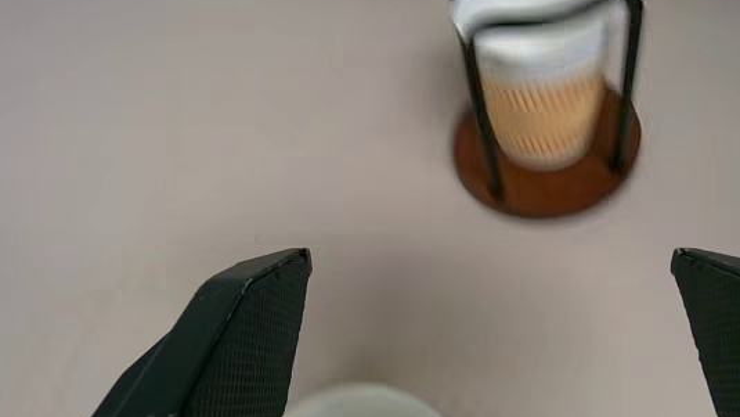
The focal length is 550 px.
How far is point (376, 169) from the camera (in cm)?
33.0
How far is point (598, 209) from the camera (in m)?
0.287
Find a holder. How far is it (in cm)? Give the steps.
Position in the image: (617, 139)
Edges: (470, 95), (631, 99)
Apparent size = √((631 - 470)² + (99 - 95)²) = 161 px
Actual size ≈ 8.0 cm
Distance from the camera = focal length × actual size / apparent size = 550 × 8.0 / 161 = 27.3 cm
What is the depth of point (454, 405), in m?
0.254
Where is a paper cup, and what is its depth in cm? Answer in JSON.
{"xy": [540, 71], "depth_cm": 23.0}
